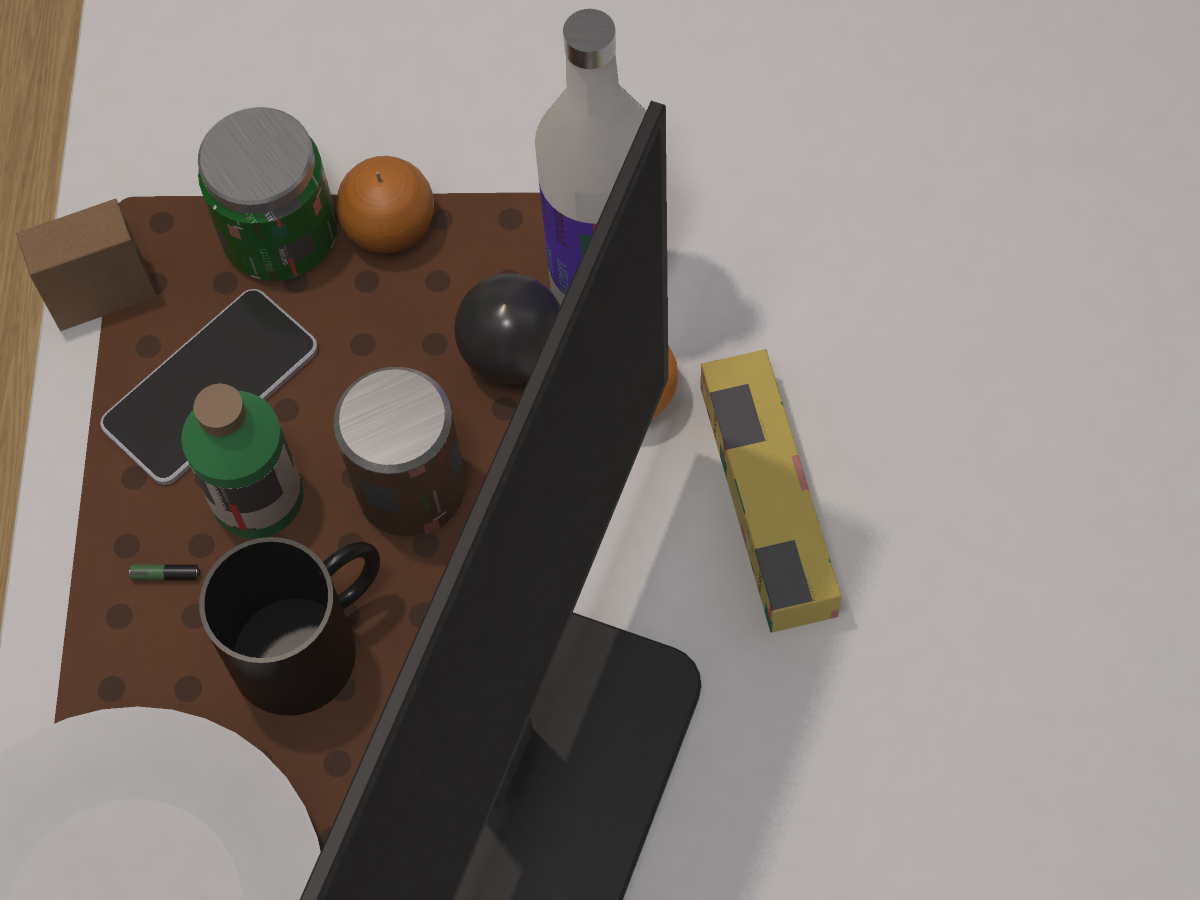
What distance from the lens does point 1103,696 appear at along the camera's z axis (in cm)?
138.6

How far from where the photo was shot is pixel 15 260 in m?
2.433

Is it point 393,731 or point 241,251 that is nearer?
point 393,731

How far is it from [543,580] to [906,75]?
1.895ft

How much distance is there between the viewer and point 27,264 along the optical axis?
1.451 m

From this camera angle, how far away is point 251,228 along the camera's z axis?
1.462m

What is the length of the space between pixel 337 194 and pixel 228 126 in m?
0.091

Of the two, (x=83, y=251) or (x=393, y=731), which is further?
(x=83, y=251)

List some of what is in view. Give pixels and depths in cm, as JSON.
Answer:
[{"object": "bottle", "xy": [242, 462], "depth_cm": 135.9}, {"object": "box", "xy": [86, 264], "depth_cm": 146.3}]

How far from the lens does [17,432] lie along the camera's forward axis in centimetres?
234.3

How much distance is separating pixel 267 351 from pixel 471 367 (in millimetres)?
148

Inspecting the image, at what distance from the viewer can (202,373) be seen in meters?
1.495

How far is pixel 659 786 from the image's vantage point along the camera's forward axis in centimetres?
136.0

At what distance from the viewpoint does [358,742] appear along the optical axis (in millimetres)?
1389

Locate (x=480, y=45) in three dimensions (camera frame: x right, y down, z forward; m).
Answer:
(-0.088, -0.298, 1.612)

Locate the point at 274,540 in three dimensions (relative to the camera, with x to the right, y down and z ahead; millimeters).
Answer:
(-199, 55, 1339)

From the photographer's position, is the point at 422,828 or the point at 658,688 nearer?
the point at 422,828

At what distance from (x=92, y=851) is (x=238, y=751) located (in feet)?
0.358
